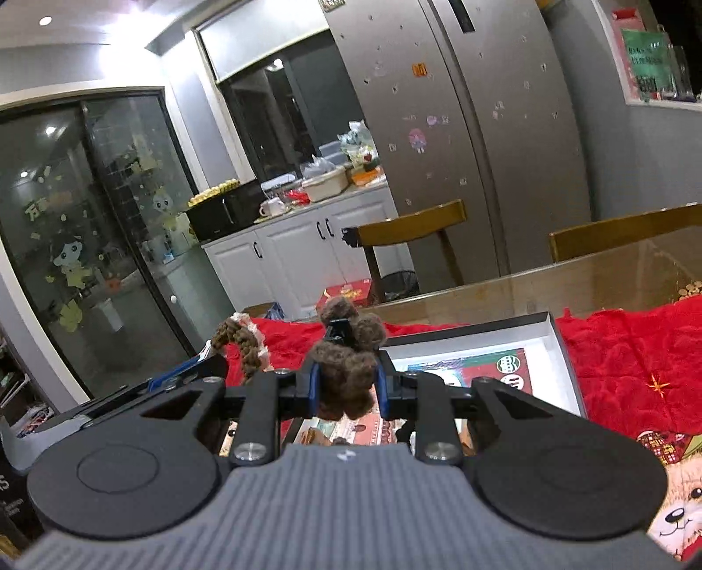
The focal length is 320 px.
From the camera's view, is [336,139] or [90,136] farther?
[336,139]

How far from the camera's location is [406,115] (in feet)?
4.04

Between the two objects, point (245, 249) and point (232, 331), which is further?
point (245, 249)

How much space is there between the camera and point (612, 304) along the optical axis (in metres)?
0.39

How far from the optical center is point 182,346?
6.489 feet

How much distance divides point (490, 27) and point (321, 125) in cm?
136.4

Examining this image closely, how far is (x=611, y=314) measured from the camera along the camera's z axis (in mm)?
342

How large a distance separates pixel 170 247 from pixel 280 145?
1.09m

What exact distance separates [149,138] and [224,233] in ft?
3.22

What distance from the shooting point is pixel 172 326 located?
1922 millimetres

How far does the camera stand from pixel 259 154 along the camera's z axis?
2.33 meters

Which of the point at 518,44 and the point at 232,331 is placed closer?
the point at 232,331

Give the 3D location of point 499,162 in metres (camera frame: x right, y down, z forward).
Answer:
(0.649, -0.500, 1.235)

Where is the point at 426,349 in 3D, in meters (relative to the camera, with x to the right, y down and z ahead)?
(0.111, 0.098, 0.441)

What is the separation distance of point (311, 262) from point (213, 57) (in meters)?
1.77

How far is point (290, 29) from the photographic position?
176.5 cm

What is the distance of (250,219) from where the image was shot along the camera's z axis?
209.5 cm

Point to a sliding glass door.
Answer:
[88,228]
